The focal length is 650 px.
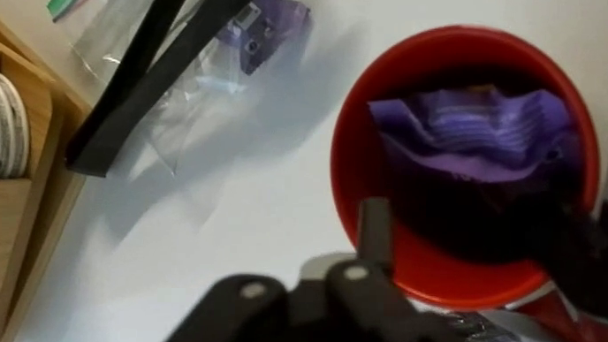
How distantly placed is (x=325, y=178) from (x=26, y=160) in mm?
205

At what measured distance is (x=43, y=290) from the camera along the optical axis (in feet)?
1.62

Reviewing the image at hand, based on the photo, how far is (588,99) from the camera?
274 mm

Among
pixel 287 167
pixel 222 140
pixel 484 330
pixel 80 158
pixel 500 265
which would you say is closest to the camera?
pixel 500 265

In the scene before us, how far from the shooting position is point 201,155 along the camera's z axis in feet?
1.31

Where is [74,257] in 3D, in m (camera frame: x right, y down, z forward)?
(-0.158, 0.060, 0.471)

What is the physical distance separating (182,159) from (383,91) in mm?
216

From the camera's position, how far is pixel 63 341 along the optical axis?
0.48 metres

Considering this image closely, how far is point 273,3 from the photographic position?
1.145ft

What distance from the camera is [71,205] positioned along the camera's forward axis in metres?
0.47

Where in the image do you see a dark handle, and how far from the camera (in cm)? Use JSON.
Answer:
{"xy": [568, 265], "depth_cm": 16.8}

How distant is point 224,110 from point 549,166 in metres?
0.23

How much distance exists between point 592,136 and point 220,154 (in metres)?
0.25

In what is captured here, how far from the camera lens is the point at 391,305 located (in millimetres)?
112

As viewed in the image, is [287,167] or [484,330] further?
[287,167]

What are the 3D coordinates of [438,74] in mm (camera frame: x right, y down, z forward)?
(46, -33, 217)

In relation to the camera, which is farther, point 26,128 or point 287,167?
point 26,128

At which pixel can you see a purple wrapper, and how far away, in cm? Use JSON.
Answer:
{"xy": [480, 124], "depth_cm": 20.8}

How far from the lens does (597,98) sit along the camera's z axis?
0.890 ft
